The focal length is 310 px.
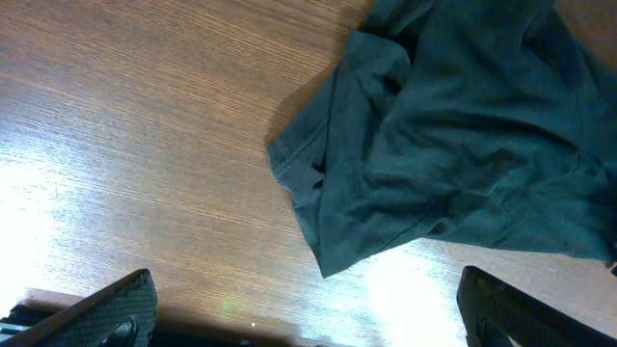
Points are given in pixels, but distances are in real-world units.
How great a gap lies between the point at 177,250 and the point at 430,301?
0.284 meters

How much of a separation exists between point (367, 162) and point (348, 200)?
0.135 feet

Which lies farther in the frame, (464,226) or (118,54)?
(464,226)

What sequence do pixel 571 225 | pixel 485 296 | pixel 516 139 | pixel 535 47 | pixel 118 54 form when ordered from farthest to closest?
pixel 571 225
pixel 516 139
pixel 535 47
pixel 118 54
pixel 485 296

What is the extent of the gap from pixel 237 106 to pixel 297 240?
141 mm

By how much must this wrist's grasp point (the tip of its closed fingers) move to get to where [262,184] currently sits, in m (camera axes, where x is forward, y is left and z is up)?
(0.193, 0.042, 0.024)

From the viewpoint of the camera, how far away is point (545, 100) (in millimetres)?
275

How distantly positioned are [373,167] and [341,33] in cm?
11.7

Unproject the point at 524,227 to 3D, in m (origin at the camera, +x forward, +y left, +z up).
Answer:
(0.332, -0.231, -0.057)

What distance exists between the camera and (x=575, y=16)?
0.879ft

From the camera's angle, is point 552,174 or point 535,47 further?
point 552,174

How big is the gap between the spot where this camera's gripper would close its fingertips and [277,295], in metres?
0.258

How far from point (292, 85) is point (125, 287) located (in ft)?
0.690

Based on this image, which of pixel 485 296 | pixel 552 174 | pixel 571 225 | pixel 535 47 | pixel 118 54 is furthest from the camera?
pixel 571 225

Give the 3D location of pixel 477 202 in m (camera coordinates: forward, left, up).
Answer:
(0.314, -0.170, -0.029)

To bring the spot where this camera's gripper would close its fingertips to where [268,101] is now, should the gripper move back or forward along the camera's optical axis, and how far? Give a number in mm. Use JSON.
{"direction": "forward", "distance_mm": 168}

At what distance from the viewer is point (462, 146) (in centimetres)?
28.6

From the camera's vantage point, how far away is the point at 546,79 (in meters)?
0.267

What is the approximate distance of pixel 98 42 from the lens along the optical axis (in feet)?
0.765

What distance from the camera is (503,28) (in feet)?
0.819

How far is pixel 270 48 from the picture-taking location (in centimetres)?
24.9

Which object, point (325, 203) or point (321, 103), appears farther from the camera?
point (325, 203)

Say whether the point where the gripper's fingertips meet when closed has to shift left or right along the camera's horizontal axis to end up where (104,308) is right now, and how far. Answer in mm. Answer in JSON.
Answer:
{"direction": "left", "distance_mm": 47}

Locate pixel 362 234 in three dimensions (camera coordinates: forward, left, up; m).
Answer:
(0.305, -0.051, -0.059)

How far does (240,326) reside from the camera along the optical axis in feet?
1.120

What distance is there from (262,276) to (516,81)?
11.66 inches

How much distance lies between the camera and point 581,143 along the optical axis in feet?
0.981
